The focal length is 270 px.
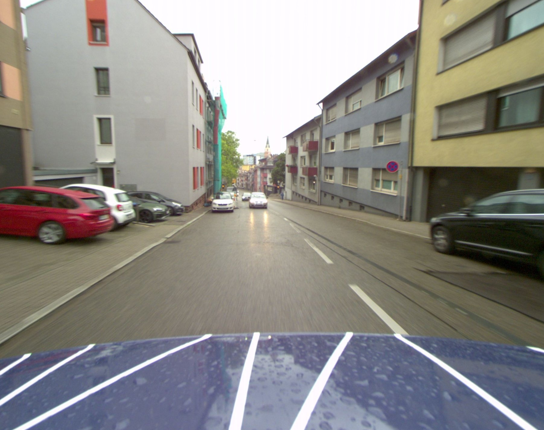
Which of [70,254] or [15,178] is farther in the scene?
[15,178]

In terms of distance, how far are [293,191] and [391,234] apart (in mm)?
32944

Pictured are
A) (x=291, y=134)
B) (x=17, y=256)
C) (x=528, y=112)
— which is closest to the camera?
(x=17, y=256)

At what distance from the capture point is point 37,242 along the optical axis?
7446 mm

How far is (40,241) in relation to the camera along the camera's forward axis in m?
6.89

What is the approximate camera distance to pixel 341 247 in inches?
319

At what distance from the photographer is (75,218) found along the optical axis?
7.08m

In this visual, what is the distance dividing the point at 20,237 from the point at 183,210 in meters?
10.4

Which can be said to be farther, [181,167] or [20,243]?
[181,167]

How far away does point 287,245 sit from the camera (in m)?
8.38

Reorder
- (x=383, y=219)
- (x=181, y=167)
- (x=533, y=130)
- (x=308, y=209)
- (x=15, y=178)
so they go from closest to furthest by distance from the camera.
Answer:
(x=533, y=130)
(x=15, y=178)
(x=383, y=219)
(x=181, y=167)
(x=308, y=209)

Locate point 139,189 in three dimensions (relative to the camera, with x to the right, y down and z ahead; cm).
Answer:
(-909, -173, 1828)

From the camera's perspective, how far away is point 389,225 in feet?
44.9

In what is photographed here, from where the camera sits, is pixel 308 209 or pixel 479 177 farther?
pixel 308 209

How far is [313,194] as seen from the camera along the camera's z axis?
31753mm

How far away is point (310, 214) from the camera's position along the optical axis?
18919 millimetres

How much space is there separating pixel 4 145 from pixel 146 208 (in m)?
5.78

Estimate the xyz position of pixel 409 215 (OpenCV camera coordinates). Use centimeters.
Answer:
(686, -3, 1423)

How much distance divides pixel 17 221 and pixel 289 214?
14154 millimetres

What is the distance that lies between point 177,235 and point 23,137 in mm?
7501

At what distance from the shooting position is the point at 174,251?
25.6ft

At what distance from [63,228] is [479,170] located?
45.3 ft

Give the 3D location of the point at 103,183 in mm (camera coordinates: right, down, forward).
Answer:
(-11732, -2199, 18354)
